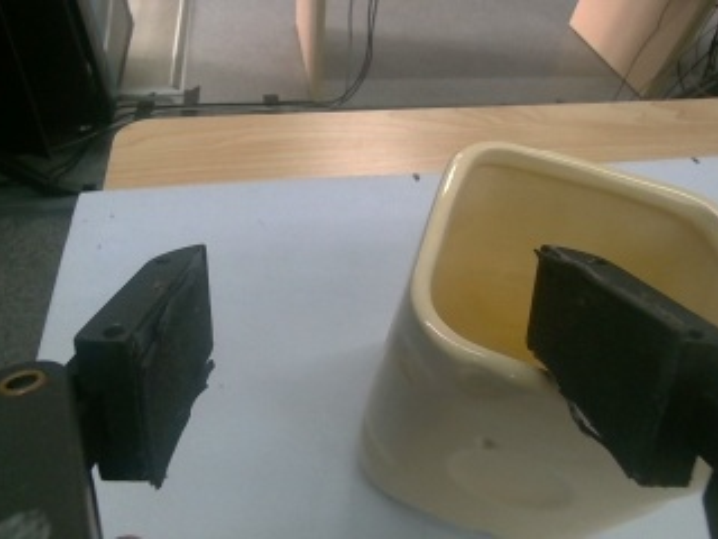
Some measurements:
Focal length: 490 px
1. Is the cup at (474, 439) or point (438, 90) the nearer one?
cup at (474, 439)
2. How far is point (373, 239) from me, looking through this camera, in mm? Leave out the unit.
271
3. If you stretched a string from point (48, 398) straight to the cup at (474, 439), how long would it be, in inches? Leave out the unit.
3.8
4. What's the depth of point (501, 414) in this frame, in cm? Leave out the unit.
11.2
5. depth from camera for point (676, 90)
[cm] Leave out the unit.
163.2
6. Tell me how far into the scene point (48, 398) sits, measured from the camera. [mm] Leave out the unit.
59
